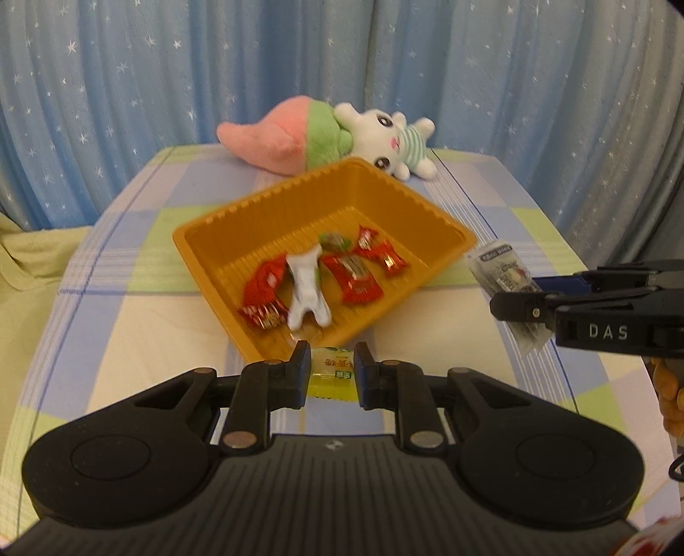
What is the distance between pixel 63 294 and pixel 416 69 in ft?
2.71

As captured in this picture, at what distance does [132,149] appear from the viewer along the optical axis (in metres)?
0.68

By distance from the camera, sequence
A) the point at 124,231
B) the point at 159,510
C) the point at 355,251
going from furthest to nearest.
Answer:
1. the point at 124,231
2. the point at 355,251
3. the point at 159,510

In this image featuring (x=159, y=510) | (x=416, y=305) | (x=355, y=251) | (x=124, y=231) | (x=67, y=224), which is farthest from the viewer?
(x=67, y=224)

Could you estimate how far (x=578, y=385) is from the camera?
0.881 ft

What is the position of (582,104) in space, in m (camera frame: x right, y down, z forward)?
(0.681, -0.456, 0.585)

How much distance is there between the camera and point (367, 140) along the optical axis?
481 millimetres

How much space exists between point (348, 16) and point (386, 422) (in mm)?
655

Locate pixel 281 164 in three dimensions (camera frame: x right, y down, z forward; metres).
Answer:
(-0.084, -0.170, 0.485)

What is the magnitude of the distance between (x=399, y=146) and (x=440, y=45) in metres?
0.34

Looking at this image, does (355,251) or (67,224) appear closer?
(355,251)

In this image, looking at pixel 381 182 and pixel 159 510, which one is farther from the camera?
pixel 381 182

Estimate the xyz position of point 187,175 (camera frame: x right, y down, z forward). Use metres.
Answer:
(-0.275, -0.180, 0.537)

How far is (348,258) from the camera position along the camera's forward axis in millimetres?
345

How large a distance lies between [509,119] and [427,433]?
3.017 ft

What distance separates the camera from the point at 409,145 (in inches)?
20.18

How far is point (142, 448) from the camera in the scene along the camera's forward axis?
5.0 cm

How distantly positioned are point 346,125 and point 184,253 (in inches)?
13.23

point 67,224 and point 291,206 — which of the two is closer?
point 291,206

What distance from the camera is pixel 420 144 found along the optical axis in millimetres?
528

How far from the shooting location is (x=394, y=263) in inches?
14.61

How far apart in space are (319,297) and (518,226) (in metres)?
0.37

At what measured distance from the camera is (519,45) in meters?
0.56
